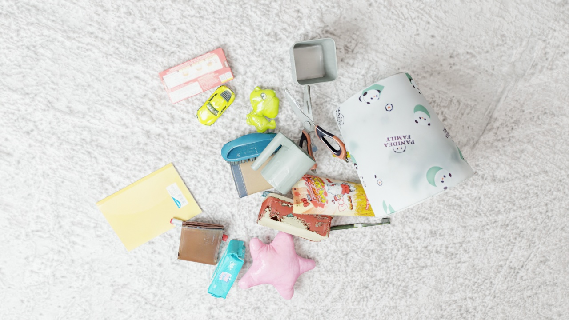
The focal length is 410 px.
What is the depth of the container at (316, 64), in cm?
89.2
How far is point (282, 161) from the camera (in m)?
0.876
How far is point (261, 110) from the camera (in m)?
0.931
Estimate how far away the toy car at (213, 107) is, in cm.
93.3
